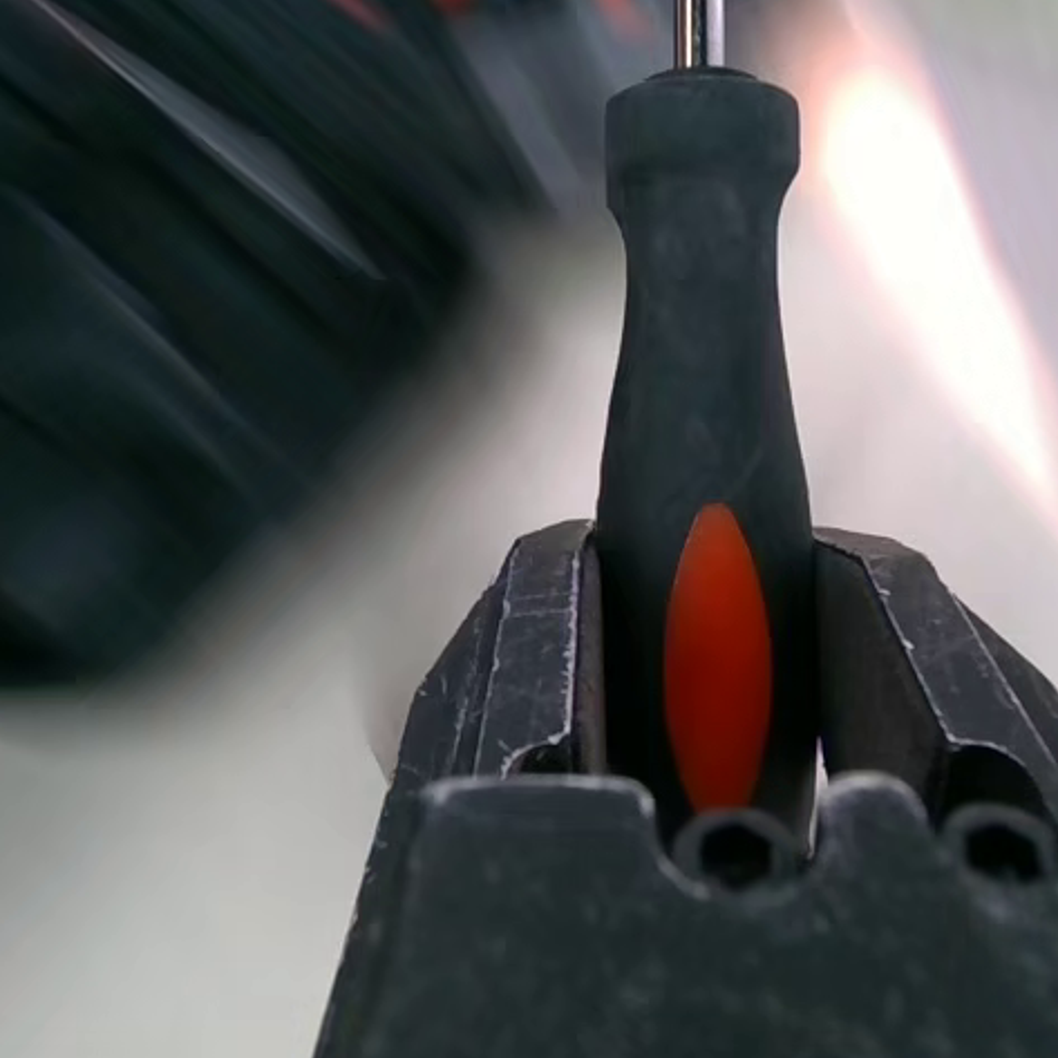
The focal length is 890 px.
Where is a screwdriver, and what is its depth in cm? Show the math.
Location: (701, 529)
Edges: (609, 420), (793, 414)
Size in the image = sqrt((793 - 609)^2 + (420 - 414)^2) = 184 px
Real size: about 1.9 cm
Distance from the camera = focal length * real size / size in the image = 890 * 1.9 / 184 = 9.2 cm
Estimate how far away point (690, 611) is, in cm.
8.5
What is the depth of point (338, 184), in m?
0.19
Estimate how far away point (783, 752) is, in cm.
8.6
